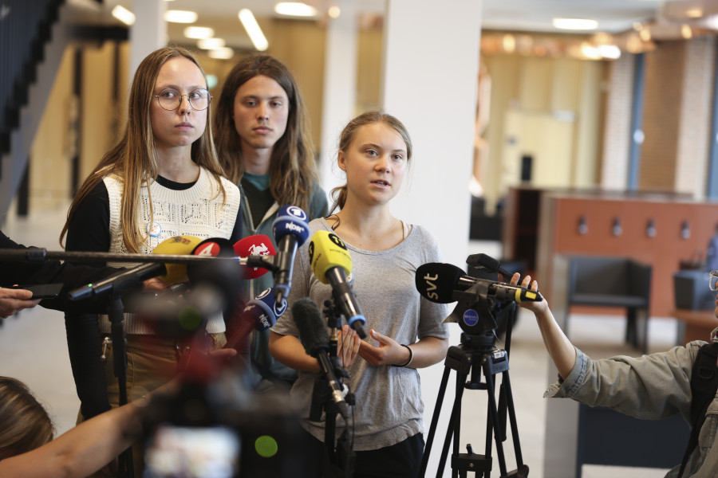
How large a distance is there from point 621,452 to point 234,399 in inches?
91.9

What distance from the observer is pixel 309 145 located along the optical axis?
105 inches

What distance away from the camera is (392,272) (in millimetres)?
1920

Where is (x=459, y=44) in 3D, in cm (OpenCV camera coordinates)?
(40, -77, 295)

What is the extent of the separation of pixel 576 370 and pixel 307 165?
3.98ft

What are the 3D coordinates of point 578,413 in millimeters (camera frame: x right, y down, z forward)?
(893, 708, 3055)

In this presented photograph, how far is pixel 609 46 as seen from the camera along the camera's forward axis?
1222cm

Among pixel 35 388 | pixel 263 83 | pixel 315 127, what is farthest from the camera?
pixel 315 127

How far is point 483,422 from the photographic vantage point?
441 cm

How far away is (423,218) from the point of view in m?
3.01

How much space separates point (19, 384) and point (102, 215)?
1.47 ft

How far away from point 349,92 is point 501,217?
332 centimetres

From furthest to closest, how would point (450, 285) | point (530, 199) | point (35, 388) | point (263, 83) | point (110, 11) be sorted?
point (110, 11) → point (530, 199) → point (35, 388) → point (263, 83) → point (450, 285)

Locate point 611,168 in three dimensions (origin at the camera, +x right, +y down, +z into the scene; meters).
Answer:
(5.18, -1.45, 15.41)

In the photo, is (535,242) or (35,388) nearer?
(35,388)

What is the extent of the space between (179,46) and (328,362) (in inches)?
42.2

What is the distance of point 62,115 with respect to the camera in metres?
17.8

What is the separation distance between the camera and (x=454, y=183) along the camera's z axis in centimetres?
301

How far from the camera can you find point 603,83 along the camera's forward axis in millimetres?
15961

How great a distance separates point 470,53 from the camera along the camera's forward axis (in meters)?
2.96

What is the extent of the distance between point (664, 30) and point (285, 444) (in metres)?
10.9

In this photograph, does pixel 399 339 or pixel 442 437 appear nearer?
pixel 399 339
